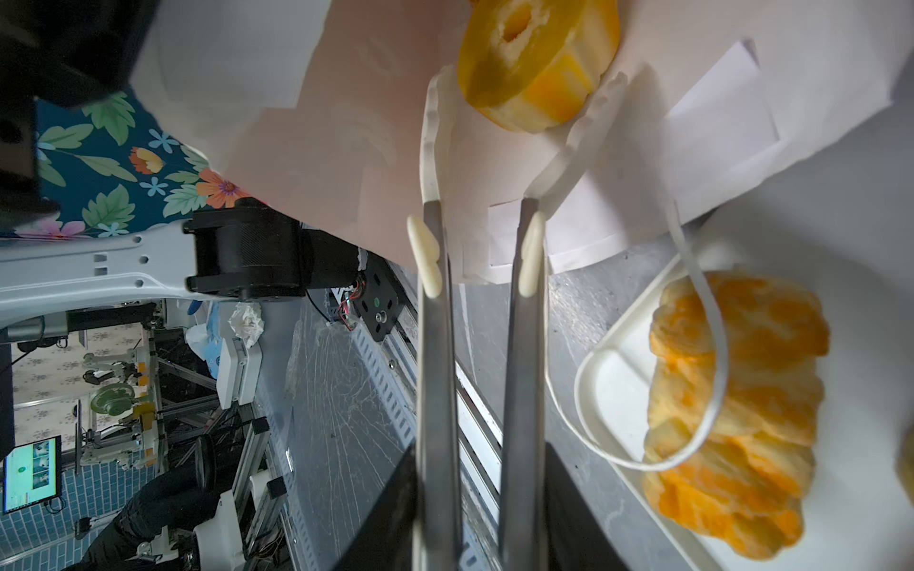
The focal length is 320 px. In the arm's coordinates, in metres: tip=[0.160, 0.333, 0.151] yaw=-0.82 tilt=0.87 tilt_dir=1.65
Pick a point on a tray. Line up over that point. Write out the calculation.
Tray: at (618, 395)
Spot straight below the gripper: (626, 370)
Offset right in the image ~ -0.006 m
Offset up in the image ~ -0.016 m
Image right, in the arm's axes = (cos(yaw), sin(yaw)) = (cos(-0.82), sin(-0.82)) = (0.682, -0.731)
Image up, in the arm's axes = (-sin(yaw), cos(yaw)) = (0.731, 0.682)
Move = offset right * image right + offset up * image up = -0.006 * (0.682, -0.731) + (-0.016) * (0.731, 0.682) = (-0.016, -0.007) m
Target = tip + move = (0.160, 0.333) + (-0.016, -0.007) = (0.144, 0.326) m
Distance to move = sqrt((-0.016)**2 + (-0.007)**2) = 0.017 m
Already lined up (within 0.02 m)? 0.017 < 0.02, so yes
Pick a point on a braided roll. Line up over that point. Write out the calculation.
Braided roll: at (732, 410)
Spot straight below the gripper: (626, 370)
Offset right in the image ~ 0.053 m
Offset up in the image ~ 0.001 m
Image right, in the arm's axes = (cos(yaw), sin(yaw)) = (cos(-0.82), sin(-0.82)) = (0.682, -0.731)
Image up, in the arm's axes = (-sin(yaw), cos(yaw)) = (0.731, 0.682)
Move = offset right * image right + offset up * image up = 0.053 * (0.682, -0.731) + 0.001 * (0.731, 0.682) = (0.037, -0.038) m
Target = tip + move = (0.160, 0.333) + (0.037, -0.038) = (0.197, 0.295) m
Distance to move = sqrt(0.037**2 + (-0.038)**2) = 0.053 m
Already lined up (within 0.02 m)? 0.053 >= 0.02, so no
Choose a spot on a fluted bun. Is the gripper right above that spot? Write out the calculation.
Fluted bun: at (539, 64)
Spot straight below the gripper: (626, 370)
Offset right in the image ~ -0.008 m
Offset up in the image ~ 0.139 m
Image right, in the arm's axes = (cos(yaw), sin(yaw)) = (cos(-0.82), sin(-0.82)) = (0.682, -0.731)
Image up, in the arm's axes = (-sin(yaw), cos(yaw)) = (0.731, 0.682)
Move = offset right * image right + offset up * image up = -0.008 * (0.682, -0.731) + 0.139 * (0.731, 0.682) = (0.096, 0.101) m
Target = tip + move = (0.160, 0.333) + (0.096, 0.101) = (0.256, 0.434) m
Distance to move = sqrt(0.096**2 + 0.101**2) = 0.139 m
Lined up (within 0.02 m)? 0.139 >= 0.02, so no
